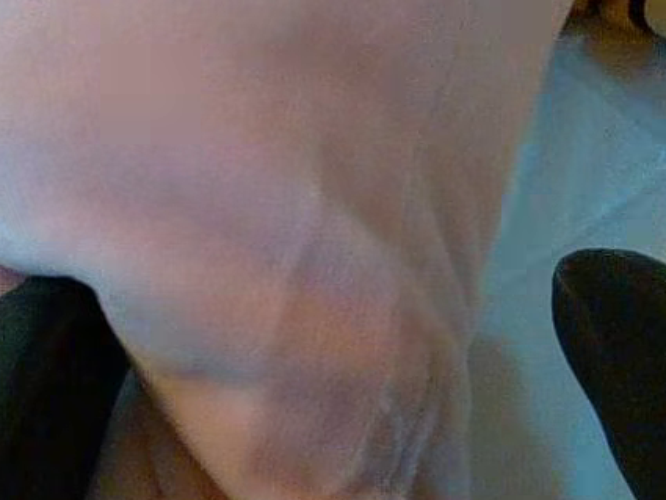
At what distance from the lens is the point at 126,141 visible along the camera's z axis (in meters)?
0.07

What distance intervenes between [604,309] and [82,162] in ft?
0.23

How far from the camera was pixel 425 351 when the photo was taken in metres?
0.08

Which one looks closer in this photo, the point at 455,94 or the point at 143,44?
the point at 143,44

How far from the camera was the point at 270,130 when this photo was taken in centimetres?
7.2

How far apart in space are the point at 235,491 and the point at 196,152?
0.127 ft

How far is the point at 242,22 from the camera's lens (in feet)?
0.24

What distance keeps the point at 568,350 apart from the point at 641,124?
0.272 ft

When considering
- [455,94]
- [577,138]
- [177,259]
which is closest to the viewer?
[177,259]

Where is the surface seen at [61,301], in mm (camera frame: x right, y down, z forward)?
(-32, 6, 74)

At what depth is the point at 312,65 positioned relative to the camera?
76 mm

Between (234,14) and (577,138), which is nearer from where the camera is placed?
(234,14)

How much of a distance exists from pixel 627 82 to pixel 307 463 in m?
0.13

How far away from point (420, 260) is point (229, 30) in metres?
0.04

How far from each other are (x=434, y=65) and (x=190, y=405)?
0.06 metres

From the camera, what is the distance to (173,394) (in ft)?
0.25

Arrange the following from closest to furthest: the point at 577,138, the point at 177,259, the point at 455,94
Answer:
the point at 177,259, the point at 455,94, the point at 577,138

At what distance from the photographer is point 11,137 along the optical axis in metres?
0.07

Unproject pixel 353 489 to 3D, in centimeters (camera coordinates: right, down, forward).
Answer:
(0.2, 2.7, 7.4)

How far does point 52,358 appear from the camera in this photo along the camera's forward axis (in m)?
0.07

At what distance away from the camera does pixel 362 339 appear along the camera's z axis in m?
0.07

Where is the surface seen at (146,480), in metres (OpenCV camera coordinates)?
(-0.024, 0.029, 0.082)

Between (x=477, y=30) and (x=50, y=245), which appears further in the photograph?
(x=477, y=30)
